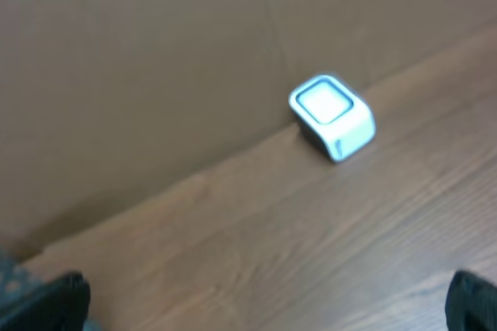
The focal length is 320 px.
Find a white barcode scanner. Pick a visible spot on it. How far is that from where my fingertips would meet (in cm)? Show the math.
Where the fingertips would meet: at (254, 289), depth ≈ 9.5 cm
White barcode scanner: at (333, 113), depth ≈ 50.4 cm
Ahead = object depth - fingertip depth = 50.4 - 9.5 = 40.9 cm
Right of the fingertips ≈ 12.1 cm
Down from the fingertips ≈ -13.5 cm
Distance = sqrt(ahead^2 + right^2 + down^2) = sqrt(40.9^2 + 12.1^2 + (-13.5)^2) = 44.7 cm
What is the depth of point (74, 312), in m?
0.082
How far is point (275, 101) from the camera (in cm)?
60.3
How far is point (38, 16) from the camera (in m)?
0.427
